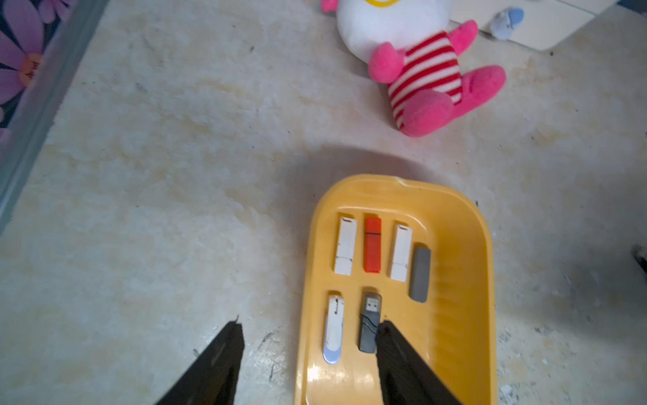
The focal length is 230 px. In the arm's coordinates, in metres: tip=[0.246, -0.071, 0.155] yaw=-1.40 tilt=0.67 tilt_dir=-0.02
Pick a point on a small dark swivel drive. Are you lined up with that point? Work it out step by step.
Small dark swivel drive: pixel (369, 318)
Going straight down, the gripper lands at: (294, 281)
Error right in the image ≈ 0.075 m
Error up in the image ≈ -0.033 m
Image right, in the arm's axes = (cos(yaw), sin(yaw)) = (cos(-1.40), sin(-1.40)) = (0.170, -0.985)
Image up, in the arm's axes = (-sin(yaw), cos(yaw)) = (0.985, 0.170)
Move = error right · image right + error up · image up = 0.075 · (0.170, -0.985) + (-0.033) · (0.985, 0.170) = (-0.020, -0.079) m
Target = tip + move = (0.246, -0.071) + (-0.020, -0.079) = (0.226, -0.150) m
Distance to move = √((-0.020)² + (-0.079)²) = 0.081 m
Lined up (within 0.02 m)? 0.081 ≥ 0.02, so no
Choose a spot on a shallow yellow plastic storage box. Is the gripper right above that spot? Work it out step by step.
Shallow yellow plastic storage box: pixel (445, 326)
Going straight down, the gripper lands at: (294, 281)
Error right in the image ≈ 0.153 m
Error up in the image ≈ -0.042 m
Image right, in the arm's axes = (cos(yaw), sin(yaw)) = (cos(-1.40), sin(-1.40)) = (0.170, -0.985)
Image up, in the arm's axes = (-sin(yaw), cos(yaw)) = (0.985, 0.170)
Move = error right · image right + error up · image up = 0.153 · (0.170, -0.985) + (-0.042) · (0.985, 0.170) = (-0.015, -0.158) m
Target = tip + move = (0.246, -0.071) + (-0.015, -0.158) = (0.231, -0.229) m
Distance to move = √((-0.015)² + (-0.158)²) = 0.159 m
Lined up (within 0.02 m)? 0.159 ≥ 0.02, so no
